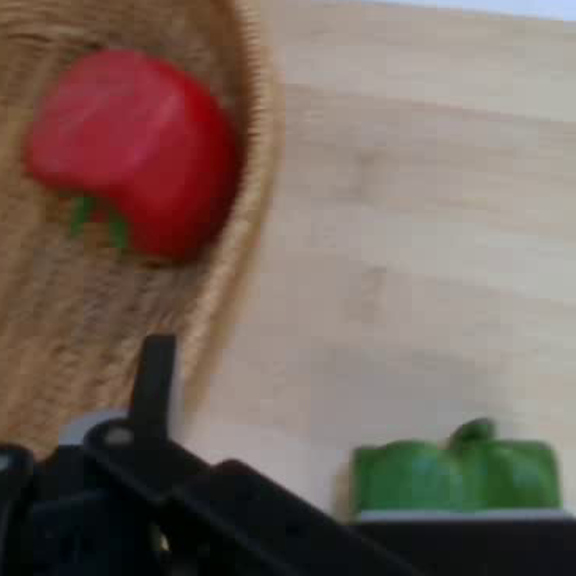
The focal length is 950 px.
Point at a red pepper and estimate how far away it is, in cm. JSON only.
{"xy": [130, 150], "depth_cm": 32.8}
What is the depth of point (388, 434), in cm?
34.3
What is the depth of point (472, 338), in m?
0.349
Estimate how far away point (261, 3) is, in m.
0.421
